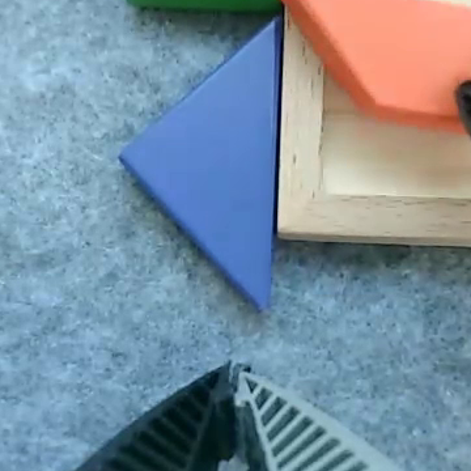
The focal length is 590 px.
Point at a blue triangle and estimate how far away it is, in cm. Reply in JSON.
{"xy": [206, 160], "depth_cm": 12.7}
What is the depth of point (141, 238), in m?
0.136
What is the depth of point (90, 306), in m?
0.134
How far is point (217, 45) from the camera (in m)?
0.140
